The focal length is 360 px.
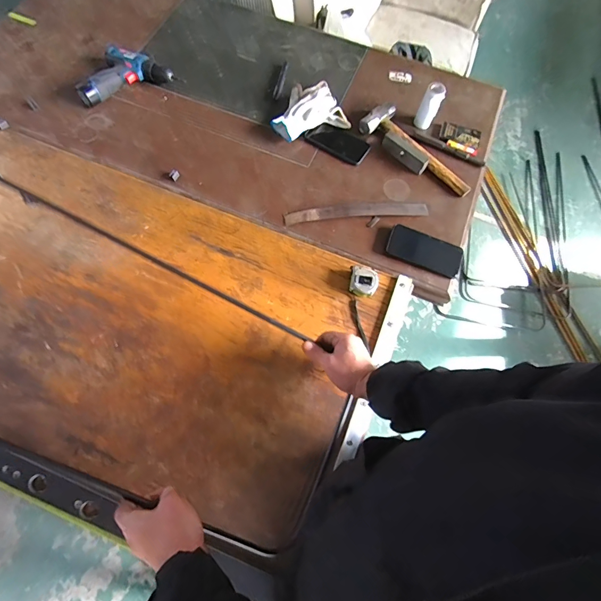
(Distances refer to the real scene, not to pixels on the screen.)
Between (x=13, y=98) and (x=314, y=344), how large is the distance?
982 mm

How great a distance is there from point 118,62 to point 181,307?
692 millimetres

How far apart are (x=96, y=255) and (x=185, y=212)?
0.211m

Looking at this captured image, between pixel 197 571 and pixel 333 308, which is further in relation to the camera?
pixel 333 308

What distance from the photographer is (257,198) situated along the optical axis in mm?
831

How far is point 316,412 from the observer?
68.0cm

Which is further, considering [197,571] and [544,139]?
[544,139]

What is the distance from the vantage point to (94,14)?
1057 millimetres

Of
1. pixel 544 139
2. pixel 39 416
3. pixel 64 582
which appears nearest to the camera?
pixel 39 416

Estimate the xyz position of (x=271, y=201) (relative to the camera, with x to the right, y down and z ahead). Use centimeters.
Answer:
(-6.7, -22.6, 83.6)

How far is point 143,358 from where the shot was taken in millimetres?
698

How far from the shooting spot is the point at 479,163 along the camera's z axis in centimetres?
90.3

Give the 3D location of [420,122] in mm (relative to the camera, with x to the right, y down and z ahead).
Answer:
(310, -460, 953)

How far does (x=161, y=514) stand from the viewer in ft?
1.456

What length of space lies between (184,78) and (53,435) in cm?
88.1

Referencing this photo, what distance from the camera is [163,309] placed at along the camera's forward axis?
733 millimetres

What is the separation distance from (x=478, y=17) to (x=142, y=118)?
1.736 metres

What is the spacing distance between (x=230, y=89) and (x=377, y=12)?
4.289ft

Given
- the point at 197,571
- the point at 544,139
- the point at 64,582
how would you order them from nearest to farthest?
the point at 197,571 < the point at 64,582 < the point at 544,139

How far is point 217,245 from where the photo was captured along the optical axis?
793 mm

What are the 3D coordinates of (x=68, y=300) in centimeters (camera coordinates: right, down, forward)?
(-47.0, 0.0, 72.8)

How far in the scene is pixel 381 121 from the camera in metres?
0.921

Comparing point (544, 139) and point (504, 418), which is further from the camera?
point (544, 139)
